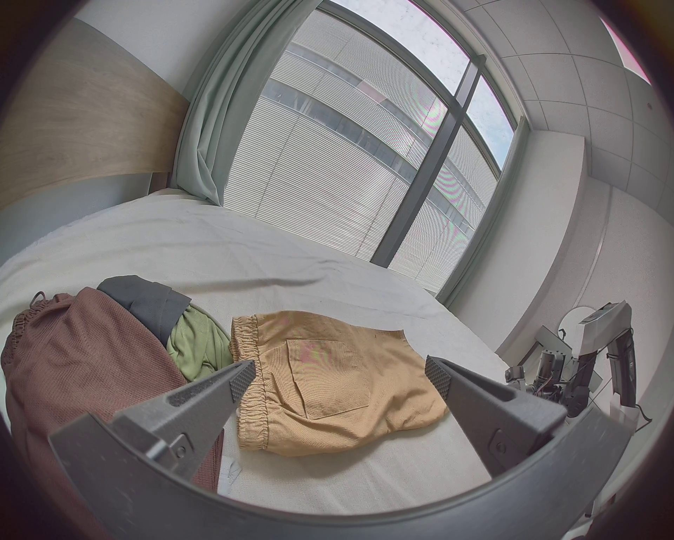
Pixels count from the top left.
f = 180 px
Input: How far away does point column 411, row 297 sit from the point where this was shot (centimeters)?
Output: 103.6 cm.
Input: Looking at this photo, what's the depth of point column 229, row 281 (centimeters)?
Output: 37.8 cm.
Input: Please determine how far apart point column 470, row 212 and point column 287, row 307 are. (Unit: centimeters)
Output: 206.0 cm.
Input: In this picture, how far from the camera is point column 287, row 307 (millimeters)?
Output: 411 mm.
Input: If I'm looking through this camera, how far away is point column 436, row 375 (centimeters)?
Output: 8.0 cm.
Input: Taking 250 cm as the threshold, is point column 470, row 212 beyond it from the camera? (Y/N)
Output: N.
